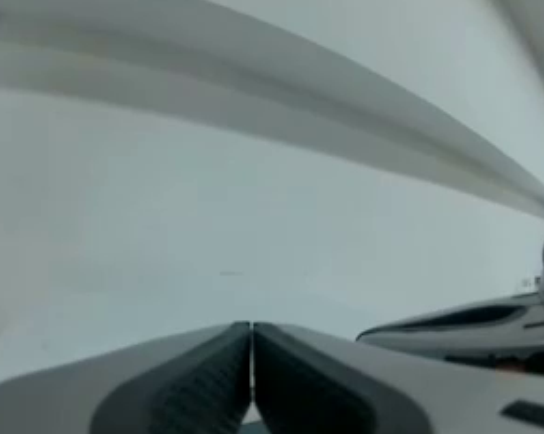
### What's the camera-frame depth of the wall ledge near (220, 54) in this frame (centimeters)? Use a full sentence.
From the lens, the wall ledge near (220, 54) is about 51.6 centimeters away.

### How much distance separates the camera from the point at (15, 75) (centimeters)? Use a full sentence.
The distance between the lens and the point at (15, 75) is 34.5 centimeters.

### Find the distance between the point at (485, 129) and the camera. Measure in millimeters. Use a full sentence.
The depth of the point at (485, 129) is 866 millimeters.

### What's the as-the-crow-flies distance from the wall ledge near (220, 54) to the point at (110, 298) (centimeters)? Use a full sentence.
As the crow flies, the wall ledge near (220, 54) to the point at (110, 298) is 51.1 centimeters.

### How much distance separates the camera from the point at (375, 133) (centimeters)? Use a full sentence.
Along the camera's viewing axis, the point at (375, 133) is 76.7 centimeters out.

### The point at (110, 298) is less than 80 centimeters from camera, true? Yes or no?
Yes

